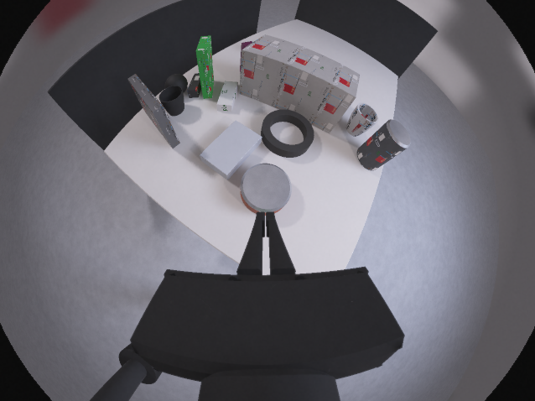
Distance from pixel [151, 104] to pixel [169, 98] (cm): 14 centimeters
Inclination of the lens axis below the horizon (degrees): 73°
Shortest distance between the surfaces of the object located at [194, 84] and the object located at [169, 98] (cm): 2 centimeters
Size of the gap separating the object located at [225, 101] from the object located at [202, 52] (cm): 2 centimeters
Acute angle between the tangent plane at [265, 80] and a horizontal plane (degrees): 90°
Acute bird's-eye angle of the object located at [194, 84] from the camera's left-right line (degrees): 89°
